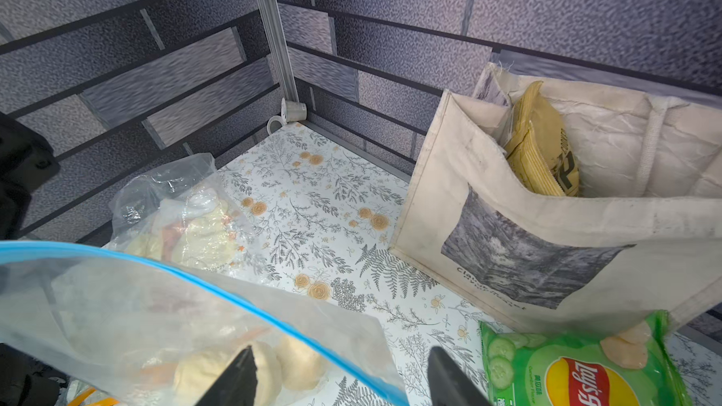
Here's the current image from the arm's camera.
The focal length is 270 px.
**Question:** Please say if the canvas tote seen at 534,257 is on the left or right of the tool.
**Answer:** Right, that's it.

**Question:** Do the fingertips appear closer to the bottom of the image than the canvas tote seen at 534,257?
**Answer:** Yes.

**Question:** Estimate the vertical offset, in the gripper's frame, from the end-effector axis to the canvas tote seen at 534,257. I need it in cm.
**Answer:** The TCP, moving up or down in gripper coordinates to center on the canvas tote seen at 534,257, needs to go 10.3 centimeters down.

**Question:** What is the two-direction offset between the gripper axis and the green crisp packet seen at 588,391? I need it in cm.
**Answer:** The gripper should go 26.7 centimeters right and 20.7 centimeters down.

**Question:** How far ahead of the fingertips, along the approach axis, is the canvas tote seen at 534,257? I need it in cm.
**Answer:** Close to 20.0 centimeters.

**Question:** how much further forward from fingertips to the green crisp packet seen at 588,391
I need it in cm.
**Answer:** About 11.8 centimeters, forward only.

